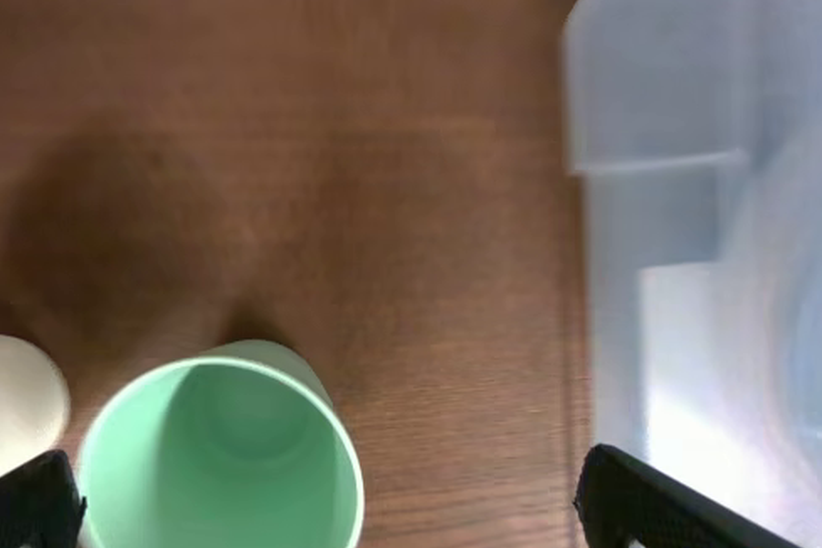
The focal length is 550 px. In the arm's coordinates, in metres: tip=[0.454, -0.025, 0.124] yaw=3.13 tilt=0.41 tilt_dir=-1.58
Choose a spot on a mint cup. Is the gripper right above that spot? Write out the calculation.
Mint cup: at (222, 476)
Going straight down, the gripper lands at: (331, 401)
Error right in the image: about -0.042 m
Error up in the image: about -0.048 m
Image right, in the arm's axes = (cos(yaw), sin(yaw)) = (cos(3.13), sin(3.13)) = (-1.000, 0.012)
Image up, in the arm's axes = (-sin(yaw), cos(yaw)) = (-0.012, -1.000)
Move = error right * image right + error up * image up = -0.042 * (-1.000, 0.012) + (-0.048) * (-0.012, -1.000) = (0.043, 0.047) m
Target = tip + move = (0.454, -0.025) + (0.043, 0.047) = (0.497, 0.022) m
Distance to move = sqrt(0.043^2 + 0.047^2) = 0.064 m
Lined up (within 0.02 m)? 0.064 >= 0.02, so no
